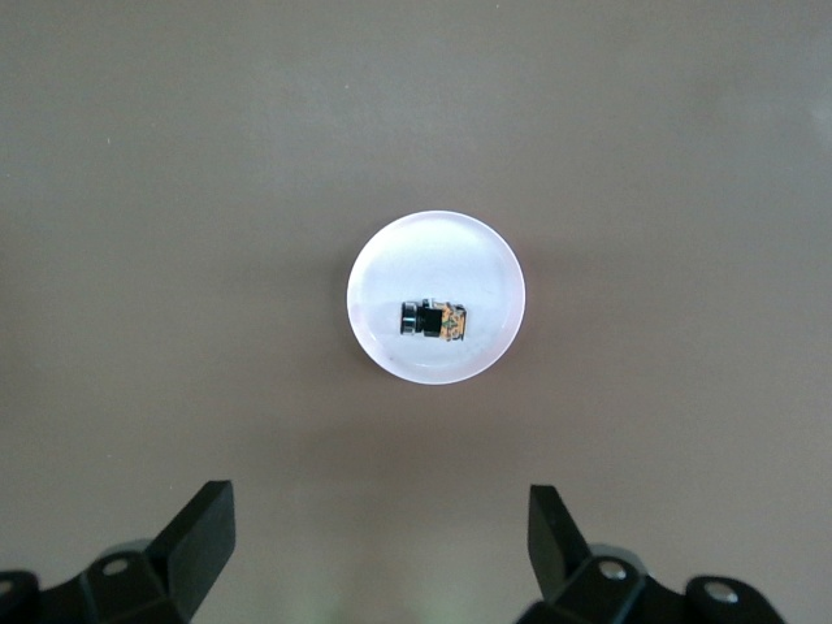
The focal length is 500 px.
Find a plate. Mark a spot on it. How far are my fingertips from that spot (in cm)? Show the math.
Where the fingertips would meet: at (386, 497), depth ≈ 16.4 cm
Plate: at (443, 256), depth ≈ 52.6 cm
Ahead = object depth − fingertip depth = 52.6 − 16.4 = 36.2 cm
Right of the fingertips ≈ 3.6 cm
Down from the fingertips ≈ -12.0 cm
Straight-line distance = √(ahead² + right² + down²) = √(36.2² + 3.6² + (-12.0)²) = 38.3 cm
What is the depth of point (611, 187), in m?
0.52
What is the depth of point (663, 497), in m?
0.61
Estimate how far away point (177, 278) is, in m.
0.53
